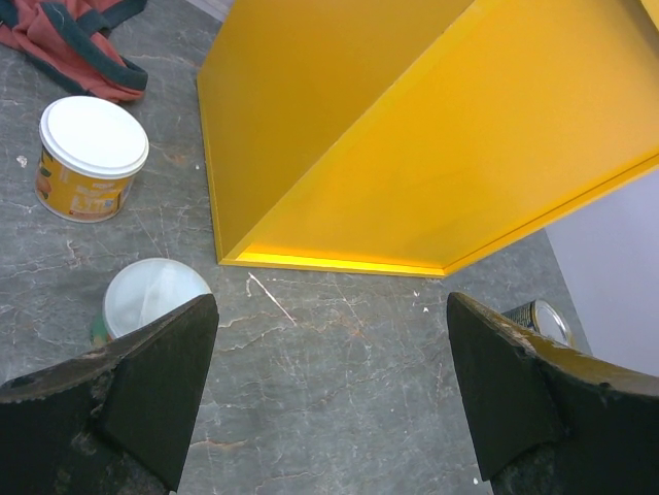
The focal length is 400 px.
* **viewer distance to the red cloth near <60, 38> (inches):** 12.7
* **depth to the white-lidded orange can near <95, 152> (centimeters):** 26.9
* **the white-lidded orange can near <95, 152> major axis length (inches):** 3.6
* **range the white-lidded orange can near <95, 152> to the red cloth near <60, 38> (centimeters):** 13.2
